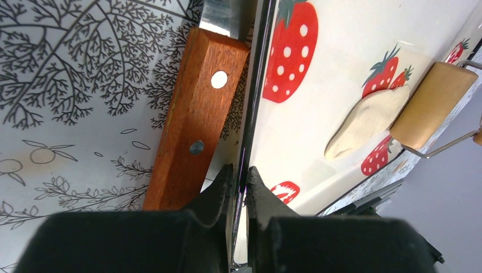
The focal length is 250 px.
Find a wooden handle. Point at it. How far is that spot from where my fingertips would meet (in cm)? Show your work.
Where the fingertips would meet: at (238, 169), depth ~ 14.9 cm
Wooden handle: at (193, 119), depth ~ 9.4 cm
Ahead = object depth - fingertip depth = 9.4 - 14.9 = -5.5 cm
Right of the fingertips ~ -1.7 cm
Down from the fingertips ~ -2.6 cm
Straight-line distance = sqrt(ahead**2 + right**2 + down**2) = sqrt((-5.5)**2 + (-1.7)**2 + (-2.6)**2) = 6.3 cm
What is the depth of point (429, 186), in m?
0.717
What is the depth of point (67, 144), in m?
0.085
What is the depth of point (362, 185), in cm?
41.3
